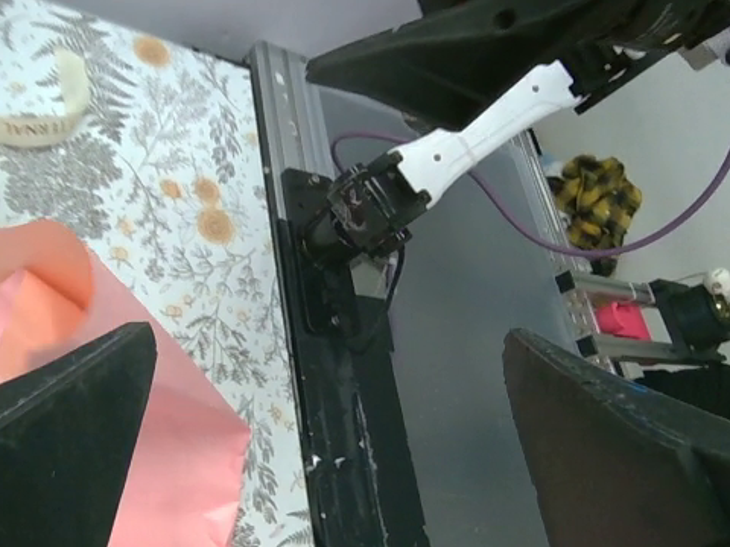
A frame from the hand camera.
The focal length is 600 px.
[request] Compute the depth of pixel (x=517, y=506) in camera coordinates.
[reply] 26.9in
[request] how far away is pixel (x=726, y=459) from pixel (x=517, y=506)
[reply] 26.4in
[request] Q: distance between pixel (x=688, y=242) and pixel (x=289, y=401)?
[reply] 76.2in
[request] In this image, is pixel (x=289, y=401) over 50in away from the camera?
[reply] nope
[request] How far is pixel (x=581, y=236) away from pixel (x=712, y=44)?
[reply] 61.9in
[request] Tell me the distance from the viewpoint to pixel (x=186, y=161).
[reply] 23.5in
